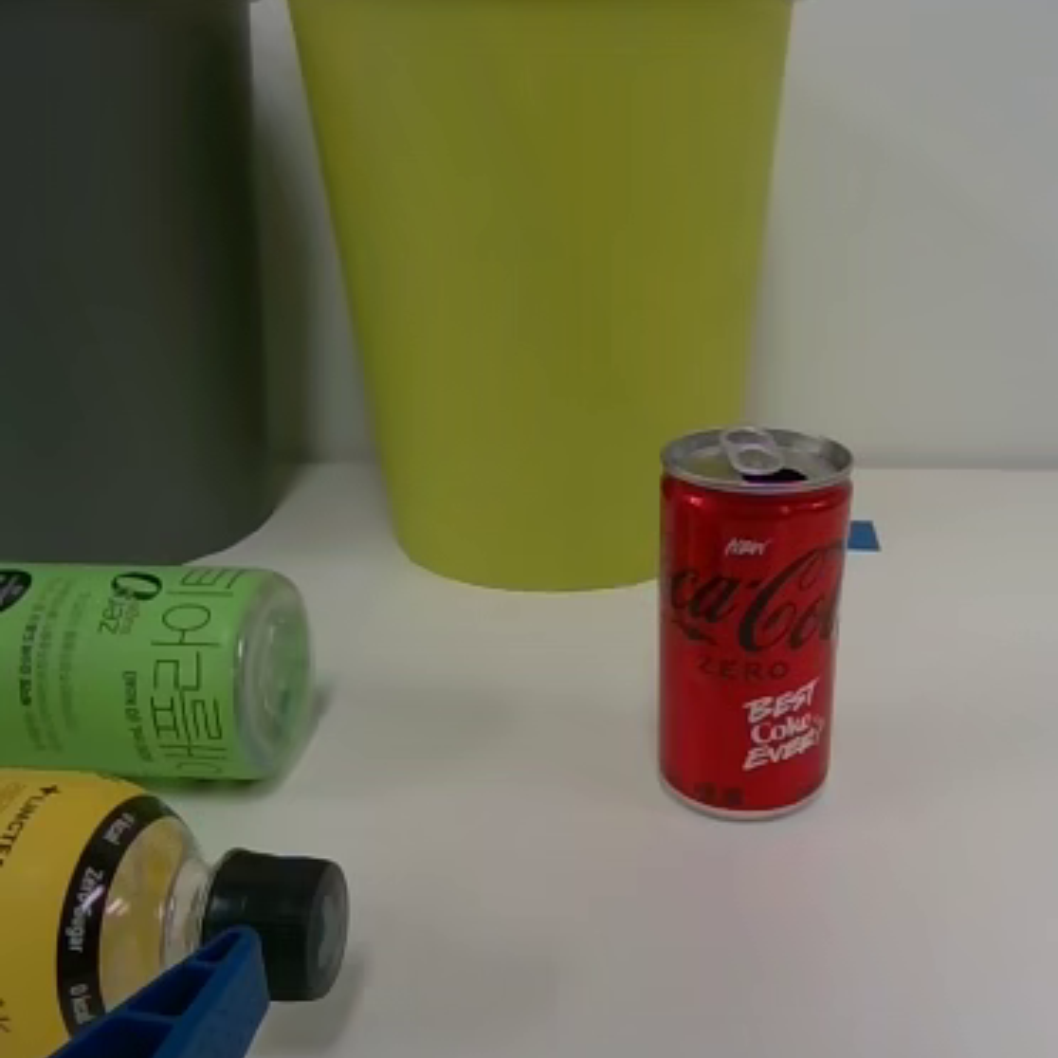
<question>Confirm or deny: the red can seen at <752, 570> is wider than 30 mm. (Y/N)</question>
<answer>Y</answer>
